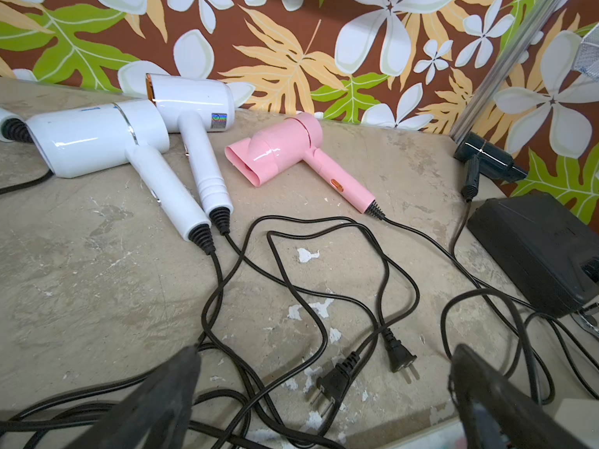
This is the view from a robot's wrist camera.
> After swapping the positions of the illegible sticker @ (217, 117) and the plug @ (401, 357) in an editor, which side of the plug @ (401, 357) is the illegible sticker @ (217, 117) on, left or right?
Right.
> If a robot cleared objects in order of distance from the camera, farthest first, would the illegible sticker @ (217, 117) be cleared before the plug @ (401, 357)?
Yes.
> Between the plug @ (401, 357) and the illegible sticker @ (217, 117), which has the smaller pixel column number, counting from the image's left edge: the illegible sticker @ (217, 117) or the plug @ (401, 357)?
The illegible sticker.
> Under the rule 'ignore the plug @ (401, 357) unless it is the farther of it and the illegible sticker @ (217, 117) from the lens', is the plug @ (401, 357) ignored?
Yes.
